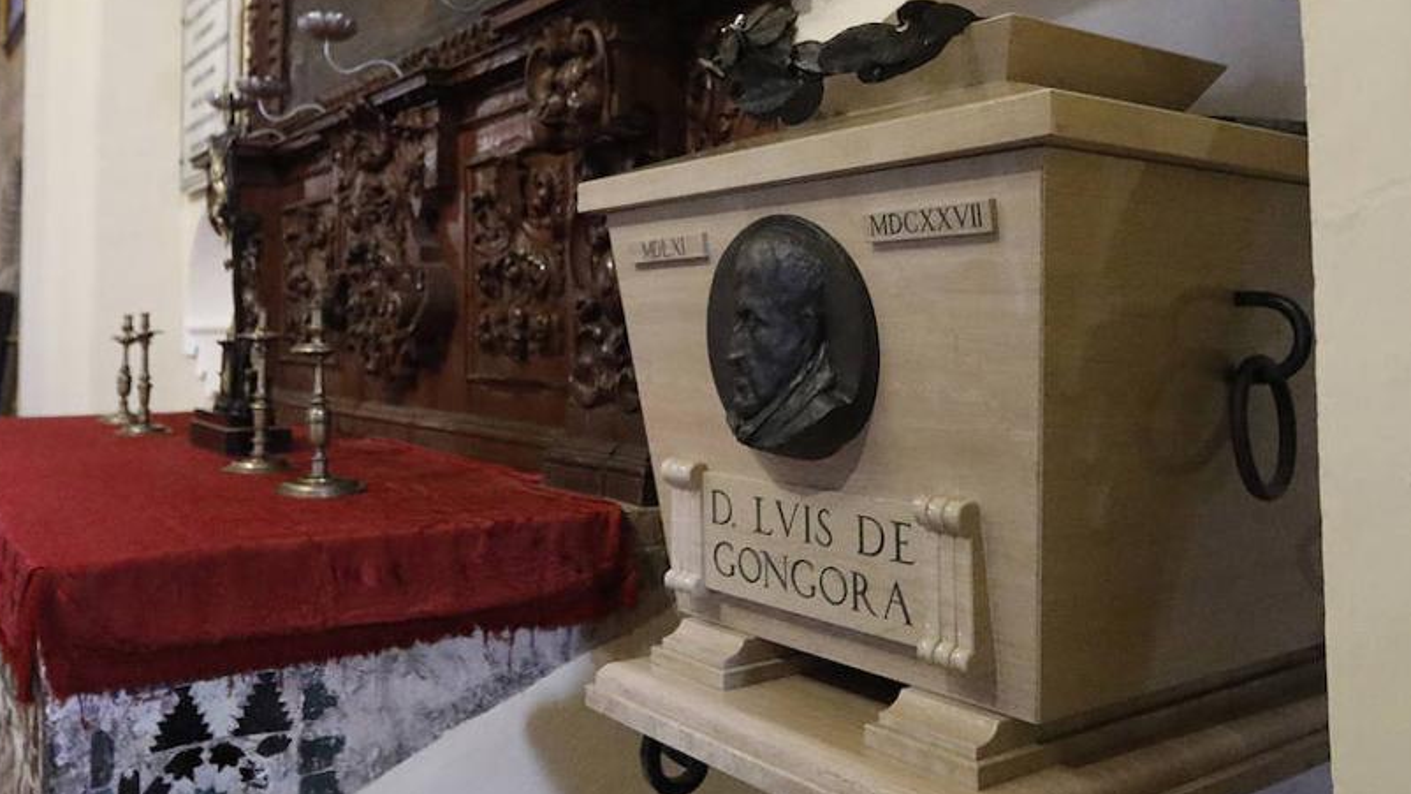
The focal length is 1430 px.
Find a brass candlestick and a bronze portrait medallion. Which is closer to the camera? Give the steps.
Brass candlestick: at (319, 430), depth ≈ 234.1 cm
Bronze portrait medallion: at (790, 338), depth ≈ 144.7 cm
Compare the depths: 144.7 < 234.1
Closer to the camera: bronze portrait medallion
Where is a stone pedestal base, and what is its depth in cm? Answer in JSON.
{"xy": [952, 749], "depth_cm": 131.8}
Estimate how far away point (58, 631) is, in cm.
176.6
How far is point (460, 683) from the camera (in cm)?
211.7
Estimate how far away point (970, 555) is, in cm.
132.5
